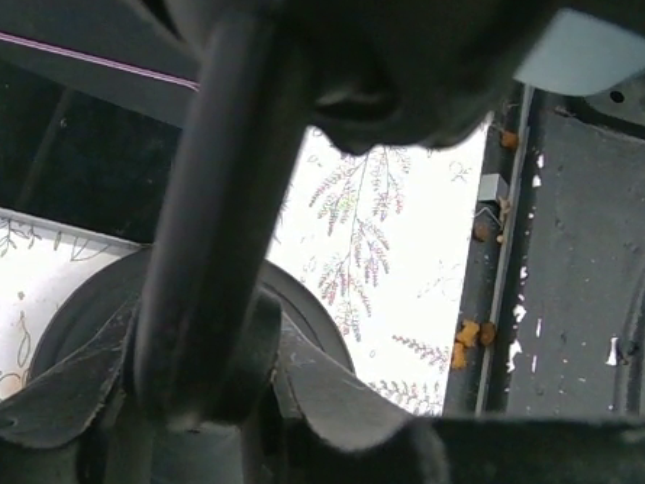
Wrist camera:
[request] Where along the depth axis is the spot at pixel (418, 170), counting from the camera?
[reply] 26.3 cm
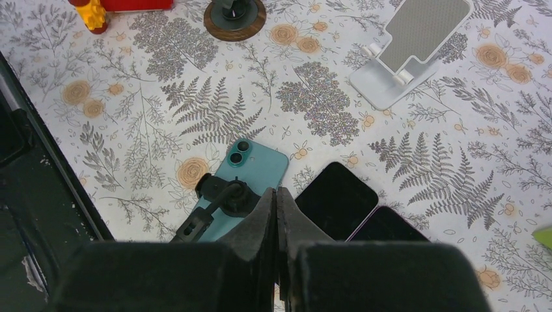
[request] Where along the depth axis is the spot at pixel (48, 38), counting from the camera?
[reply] 42.6 cm
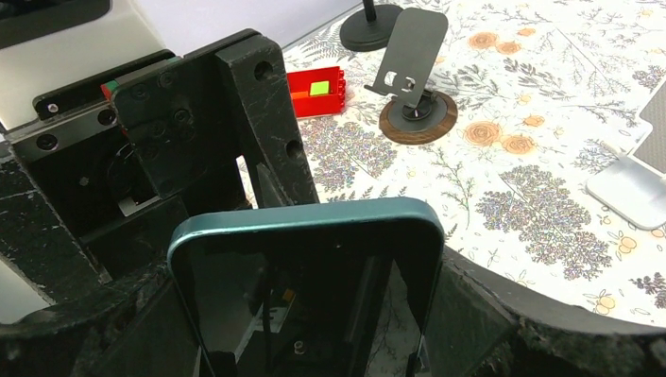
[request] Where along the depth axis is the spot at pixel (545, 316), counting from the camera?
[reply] 7.5 cm
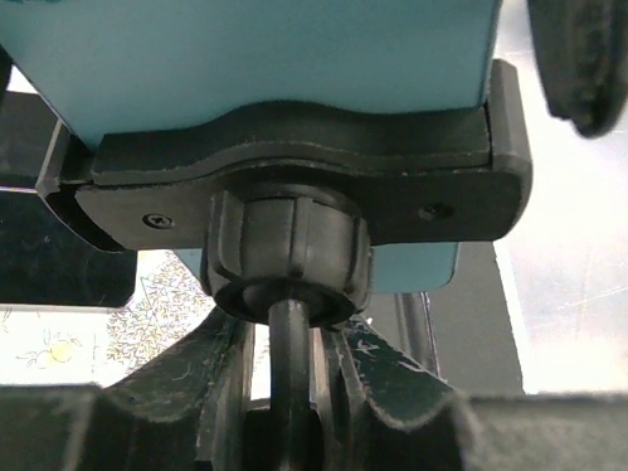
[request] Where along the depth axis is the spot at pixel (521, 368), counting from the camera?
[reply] 35.1 cm
